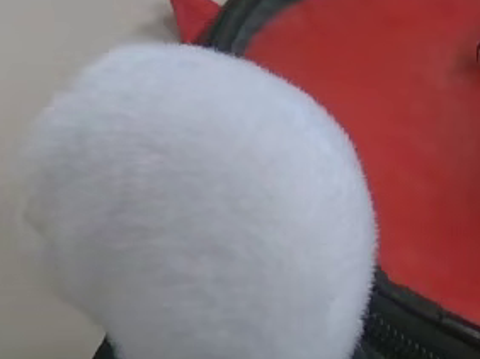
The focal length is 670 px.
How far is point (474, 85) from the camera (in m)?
0.189
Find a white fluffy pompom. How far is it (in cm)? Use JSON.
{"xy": [200, 216], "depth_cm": 6.1}
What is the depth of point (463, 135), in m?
0.178
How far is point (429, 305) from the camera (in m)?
0.133
